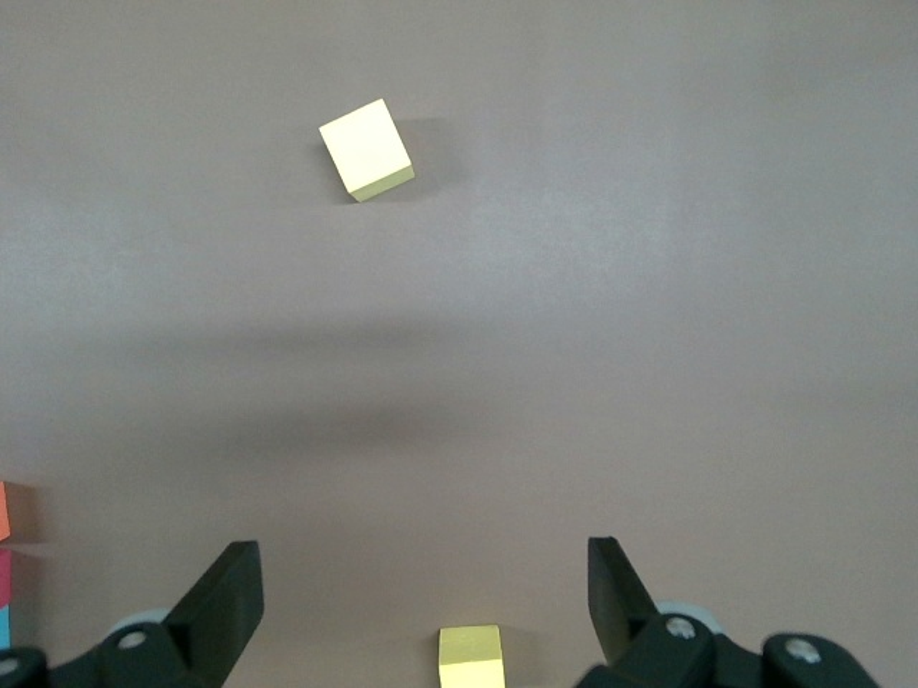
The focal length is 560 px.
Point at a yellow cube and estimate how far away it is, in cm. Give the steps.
Location: (471, 655)
Edges: (438, 656), (502, 656)
Size in pixels = 502 - 438 = 64 px
True size ≈ 6.4 cm
Depth = focal length · true size / size in pixels = 560 · 6.4 / 64 = 56.0 cm
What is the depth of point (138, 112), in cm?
52.7
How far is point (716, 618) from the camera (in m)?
0.592
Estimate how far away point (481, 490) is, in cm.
57.4
